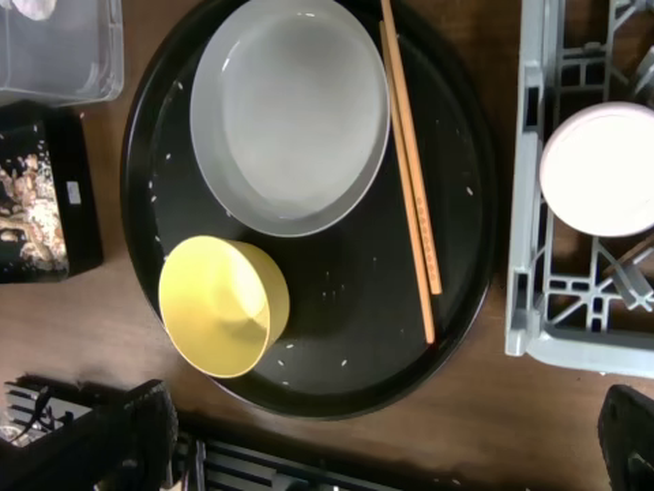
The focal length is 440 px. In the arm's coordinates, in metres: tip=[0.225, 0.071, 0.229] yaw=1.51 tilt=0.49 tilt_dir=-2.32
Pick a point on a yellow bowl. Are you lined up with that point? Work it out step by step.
Yellow bowl: pixel (225, 300)
Going straight down, the gripper lands at: (510, 257)
Offset right in the picture: about -0.256 m
Offset up in the picture: about -0.058 m
Picture right, in the arm's axes = (cos(yaw), sin(yaw)) = (cos(1.51), sin(1.51)) = (0.061, 0.998)
Picture up, in the arm's axes = (-sin(yaw), cos(yaw)) = (-0.998, 0.061)
Move = offset right * picture right + offset up * picture up = -0.256 * (0.061, 0.998) + (-0.058) * (-0.998, 0.061) = (0.042, -0.259) m
Goal = tip + move = (0.225, 0.071) + (0.042, -0.259) = (0.267, -0.188) m
Length of the move = sqrt(0.042^2 + (-0.259)^2) = 0.262 m
Lined up (within 0.02 m)? 0.262 >= 0.02, so no
